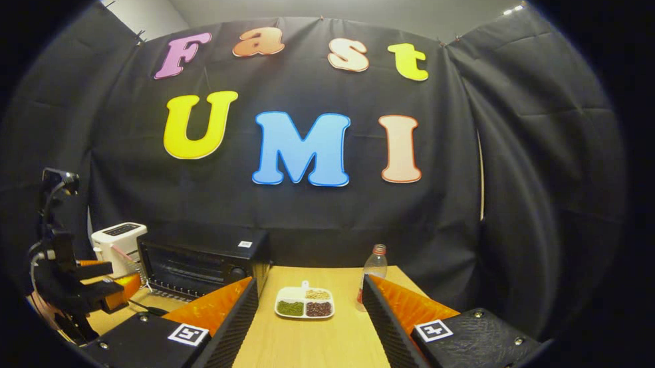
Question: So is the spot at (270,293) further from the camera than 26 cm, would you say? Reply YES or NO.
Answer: YES

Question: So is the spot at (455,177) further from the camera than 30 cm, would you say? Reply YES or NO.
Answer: YES

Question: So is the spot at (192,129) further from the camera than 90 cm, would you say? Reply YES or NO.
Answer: NO

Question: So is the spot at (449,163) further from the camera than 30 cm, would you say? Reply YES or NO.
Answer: YES

